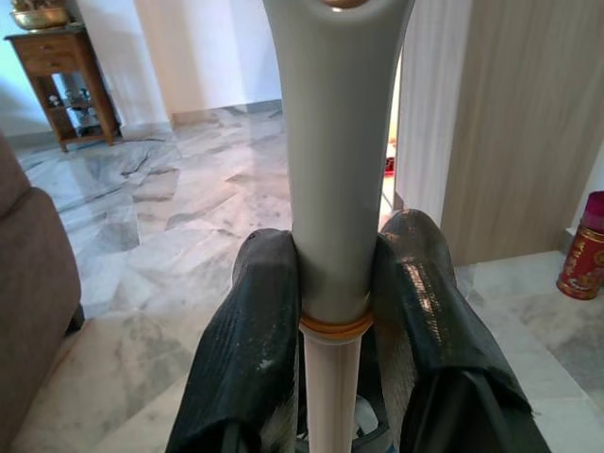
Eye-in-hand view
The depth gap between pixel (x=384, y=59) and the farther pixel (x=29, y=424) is eighty-two centimetres.
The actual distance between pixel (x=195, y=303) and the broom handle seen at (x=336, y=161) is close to one hundred seventeen centimetres.
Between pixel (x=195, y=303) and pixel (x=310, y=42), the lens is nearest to pixel (x=310, y=42).
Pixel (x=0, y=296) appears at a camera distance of eighty centimetres.
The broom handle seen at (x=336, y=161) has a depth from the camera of seven centimetres.
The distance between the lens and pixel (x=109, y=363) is one hundred one centimetres.
